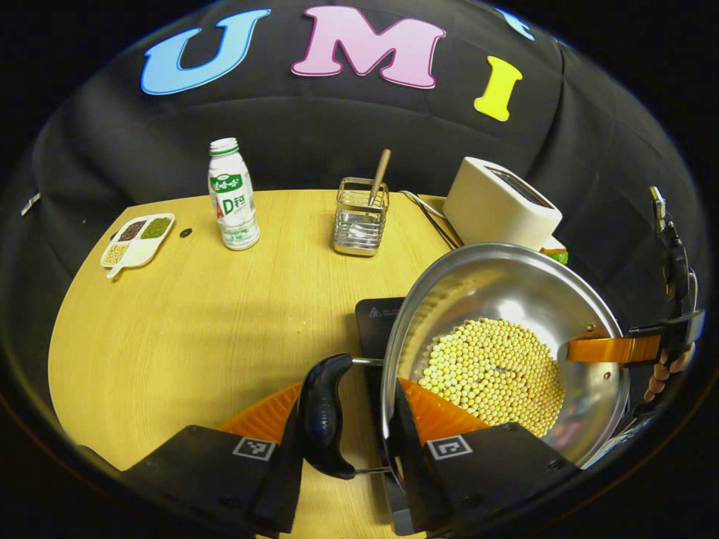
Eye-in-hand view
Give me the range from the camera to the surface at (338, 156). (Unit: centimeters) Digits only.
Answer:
57.3
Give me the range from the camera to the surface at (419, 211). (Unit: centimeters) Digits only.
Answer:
51.2
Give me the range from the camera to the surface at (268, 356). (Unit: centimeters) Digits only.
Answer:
24.8
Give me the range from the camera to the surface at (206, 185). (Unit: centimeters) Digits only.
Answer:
52.1
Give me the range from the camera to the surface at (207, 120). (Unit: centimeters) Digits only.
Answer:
38.7
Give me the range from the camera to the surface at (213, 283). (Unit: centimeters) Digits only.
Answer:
31.2
